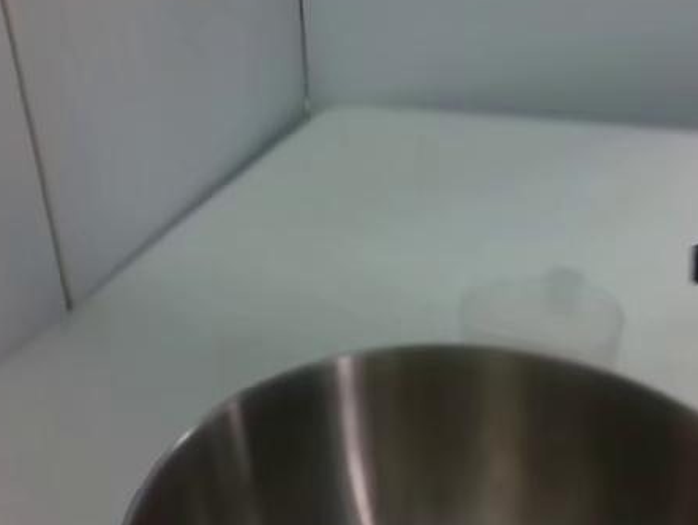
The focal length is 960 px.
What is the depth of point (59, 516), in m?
0.448
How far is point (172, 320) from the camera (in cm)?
57.4
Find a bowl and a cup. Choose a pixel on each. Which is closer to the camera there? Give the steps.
Bowl: at (436, 500), depth ≈ 39.8 cm
Cup: at (542, 317), depth ≈ 54.5 cm
Compare the depths: 39.8 < 54.5
Answer: bowl
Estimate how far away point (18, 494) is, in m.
0.462
